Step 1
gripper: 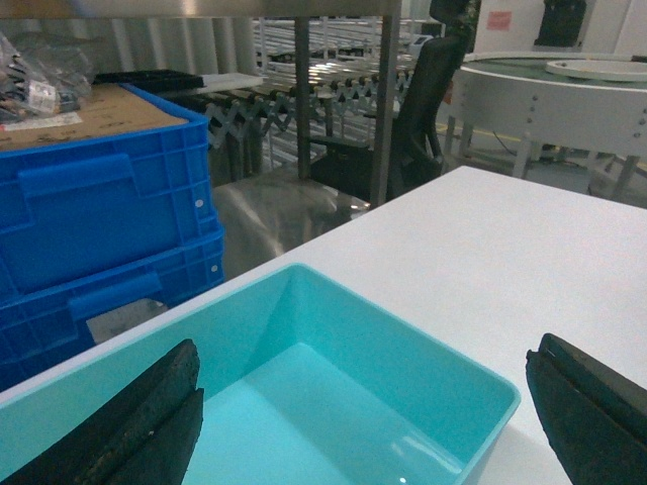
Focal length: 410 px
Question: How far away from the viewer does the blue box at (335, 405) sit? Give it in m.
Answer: 0.381 metres.

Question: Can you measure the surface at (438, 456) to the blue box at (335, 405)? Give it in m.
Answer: 0.099 metres.

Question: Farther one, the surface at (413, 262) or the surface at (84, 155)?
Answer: The surface at (413, 262).

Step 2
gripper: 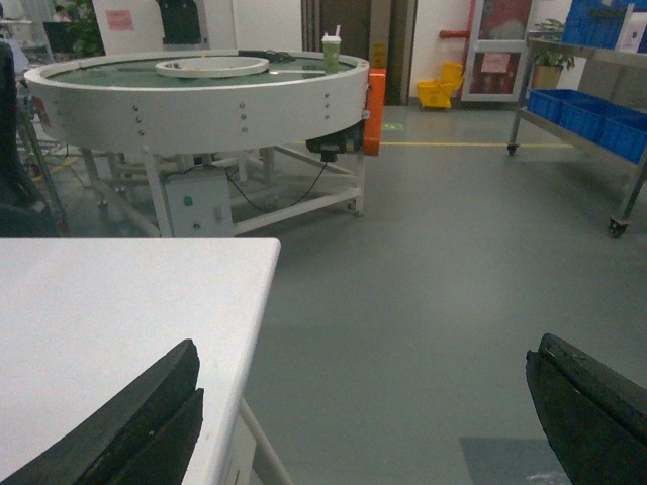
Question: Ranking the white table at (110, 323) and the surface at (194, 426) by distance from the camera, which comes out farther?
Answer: The white table at (110, 323).

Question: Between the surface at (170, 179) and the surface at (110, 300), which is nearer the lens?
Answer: The surface at (110, 300).

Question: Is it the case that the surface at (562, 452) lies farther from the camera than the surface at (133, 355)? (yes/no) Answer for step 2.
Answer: No.

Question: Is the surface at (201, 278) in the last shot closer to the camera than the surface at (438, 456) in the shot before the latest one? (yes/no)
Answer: No.

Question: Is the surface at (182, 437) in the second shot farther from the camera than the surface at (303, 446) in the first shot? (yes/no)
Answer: No.

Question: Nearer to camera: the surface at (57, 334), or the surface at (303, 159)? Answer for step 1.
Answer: The surface at (57, 334).

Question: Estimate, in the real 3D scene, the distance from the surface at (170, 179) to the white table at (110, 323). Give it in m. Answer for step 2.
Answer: 1.311 metres.

